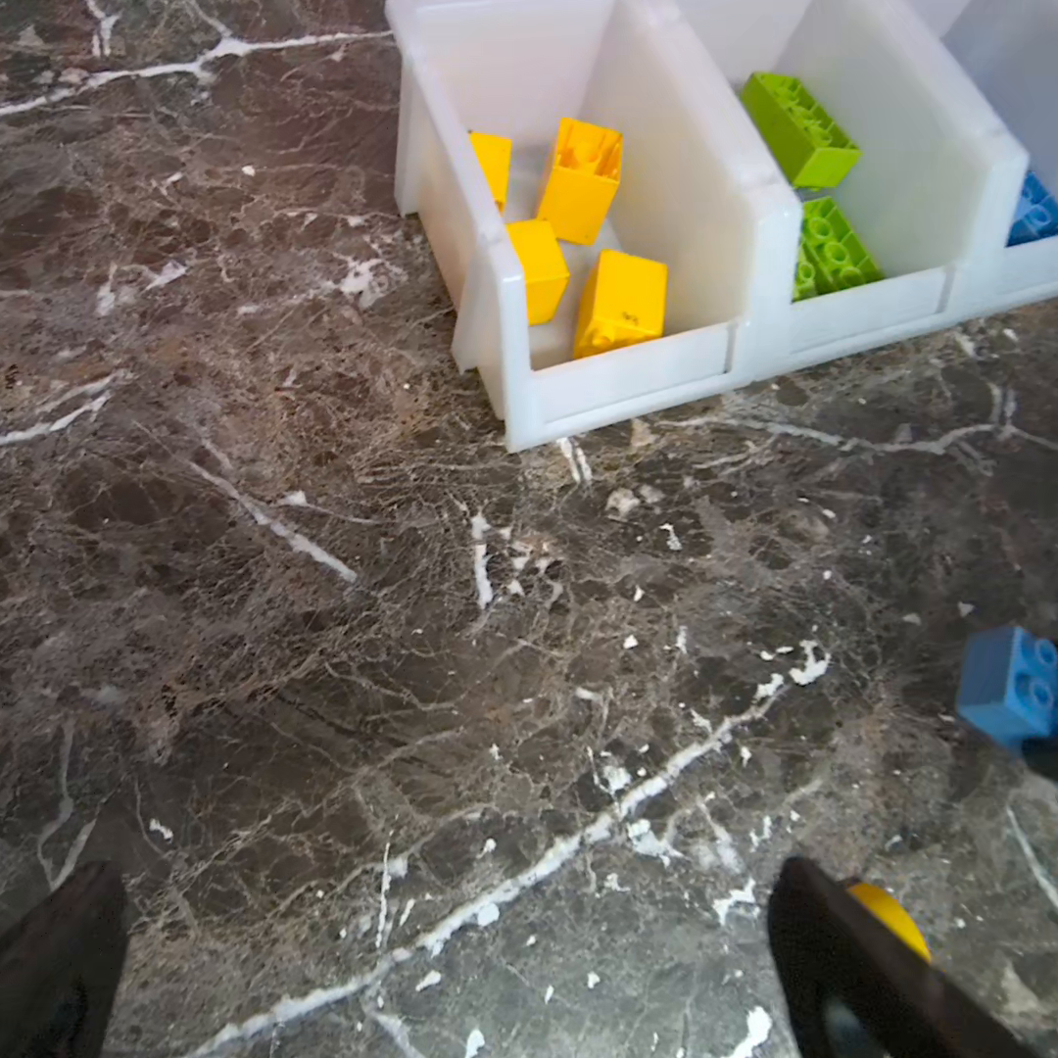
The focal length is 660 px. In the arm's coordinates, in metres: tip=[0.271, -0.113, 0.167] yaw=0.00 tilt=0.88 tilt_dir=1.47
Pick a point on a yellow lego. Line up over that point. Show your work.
Yellow lego: pixel (587, 157)
Spot straight below the gripper: (382, 855)
Gap right in the image: about 0.089 m
Gap up in the image: about 0.284 m
Image right, in the arm's axes = (cos(yaw), sin(yaw)) = (cos(0.00), sin(0.00)) = (1.000, 0.000)
Image up, in the arm's axes = (-sin(yaw), cos(yaw)) = (0.000, 1.000)
Move = gap right * image right + gap up * image up = 0.089 * (1.000, 0.000) + 0.284 * (0.000, 1.000) = (0.089, 0.284) m
Goal = tip + move = (0.271, -0.113) + (0.089, 0.284) = (0.360, 0.171) m
Length of the move = sqrt(0.089^2 + 0.284^2) = 0.298 m
Lined up to begin with (within 0.02 m)? 0.298 >= 0.02, so no
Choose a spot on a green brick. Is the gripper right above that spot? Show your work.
Green brick: pixel (815, 153)
Spot straight below the gripper: (382, 855)
Gap right in the image: about 0.204 m
Gap up in the image: about 0.292 m
Image right, in the arm's axes = (cos(yaw), sin(yaw)) = (cos(0.00), sin(0.00)) = (1.000, 0.000)
Image up, in the arm's axes = (-sin(yaw), cos(yaw)) = (0.000, 1.000)
Move = gap right * image right + gap up * image up = 0.204 * (1.000, 0.000) + 0.292 * (0.000, 1.000) = (0.204, 0.292) m
Goal = tip + move = (0.271, -0.113) + (0.204, 0.292) = (0.475, 0.179) m
Length of the move = sqrt(0.204^2 + 0.292^2) = 0.356 m
Lined up (within 0.02 m)? 0.356 >= 0.02, so no
